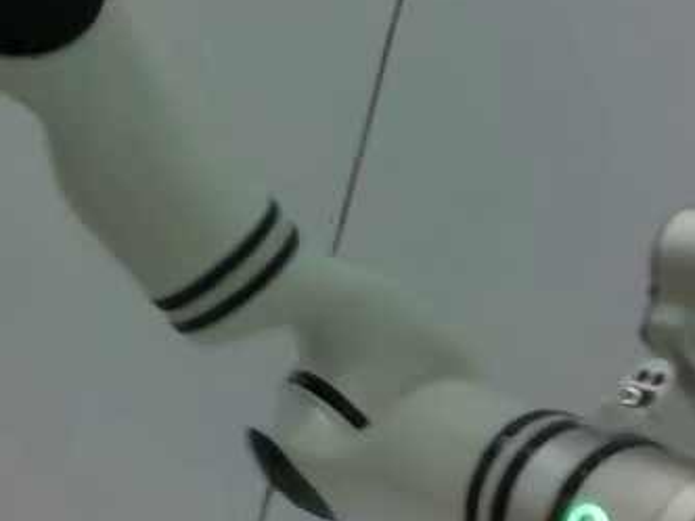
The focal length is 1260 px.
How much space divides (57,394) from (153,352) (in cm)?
5.6

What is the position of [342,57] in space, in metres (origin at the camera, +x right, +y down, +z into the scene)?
(-0.003, -0.114, 0.711)

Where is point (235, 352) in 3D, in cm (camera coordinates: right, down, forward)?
(-6.2, 5.1, 69.6)

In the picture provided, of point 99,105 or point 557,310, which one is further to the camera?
point 557,310

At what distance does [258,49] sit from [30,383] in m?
0.221

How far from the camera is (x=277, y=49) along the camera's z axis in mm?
702

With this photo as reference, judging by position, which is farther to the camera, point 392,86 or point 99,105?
point 392,86

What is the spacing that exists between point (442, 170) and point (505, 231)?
0.171 ft

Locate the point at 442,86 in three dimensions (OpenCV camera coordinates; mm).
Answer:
(54, -99, 725)

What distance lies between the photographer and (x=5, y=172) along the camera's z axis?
663 millimetres

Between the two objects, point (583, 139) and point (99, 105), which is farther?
point (583, 139)

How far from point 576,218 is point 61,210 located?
11.75 inches

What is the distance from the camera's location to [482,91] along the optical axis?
73.2 cm

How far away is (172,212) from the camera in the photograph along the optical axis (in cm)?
43.6

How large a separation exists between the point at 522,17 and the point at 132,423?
319 millimetres

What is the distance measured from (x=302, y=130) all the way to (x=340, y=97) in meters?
0.029

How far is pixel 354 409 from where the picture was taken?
0.483m

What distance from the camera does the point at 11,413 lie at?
670 mm

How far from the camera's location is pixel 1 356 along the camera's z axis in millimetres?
667

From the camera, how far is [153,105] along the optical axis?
42.2 centimetres

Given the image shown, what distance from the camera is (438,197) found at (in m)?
0.729
